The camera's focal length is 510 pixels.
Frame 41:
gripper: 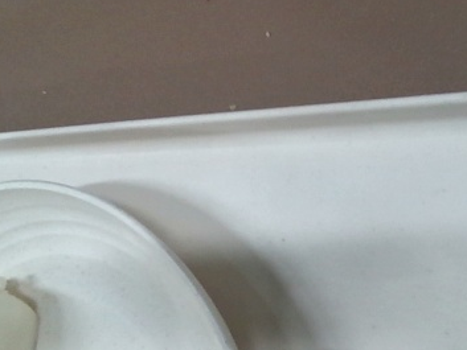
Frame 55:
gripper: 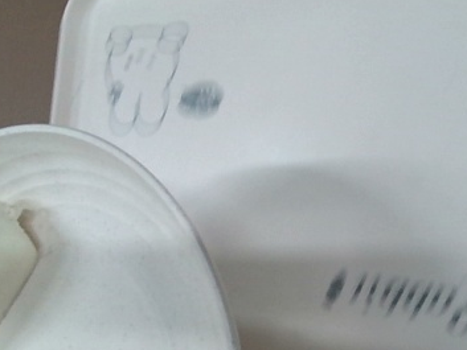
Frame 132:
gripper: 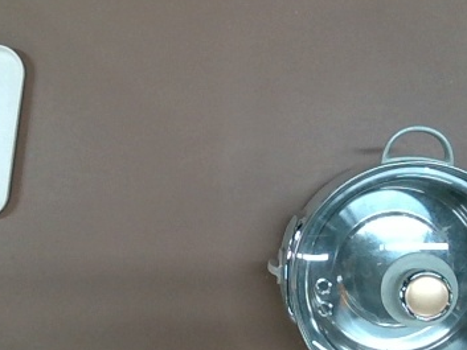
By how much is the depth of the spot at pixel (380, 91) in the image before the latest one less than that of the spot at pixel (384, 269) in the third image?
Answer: 31.5 cm
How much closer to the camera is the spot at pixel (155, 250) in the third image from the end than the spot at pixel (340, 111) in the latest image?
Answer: 45.8 cm
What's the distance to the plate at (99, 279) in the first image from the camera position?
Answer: 18.8 cm
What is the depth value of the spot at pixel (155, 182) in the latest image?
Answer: 64.9 cm
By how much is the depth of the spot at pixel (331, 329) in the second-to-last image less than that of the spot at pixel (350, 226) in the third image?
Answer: 33.6 cm
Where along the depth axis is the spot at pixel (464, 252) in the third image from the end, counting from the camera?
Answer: 14.3 cm
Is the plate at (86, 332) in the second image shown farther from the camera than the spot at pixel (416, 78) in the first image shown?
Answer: Yes
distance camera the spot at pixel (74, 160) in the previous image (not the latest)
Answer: 19.2 cm
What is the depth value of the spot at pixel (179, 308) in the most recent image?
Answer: 63.9 cm
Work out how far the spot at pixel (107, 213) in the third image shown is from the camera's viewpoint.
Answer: 65.5 cm
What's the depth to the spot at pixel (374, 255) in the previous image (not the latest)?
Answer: 24.0 cm
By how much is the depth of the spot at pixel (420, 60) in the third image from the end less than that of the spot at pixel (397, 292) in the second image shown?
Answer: 7.1 cm
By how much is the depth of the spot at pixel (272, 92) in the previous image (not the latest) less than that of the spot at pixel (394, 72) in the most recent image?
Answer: 34.5 cm
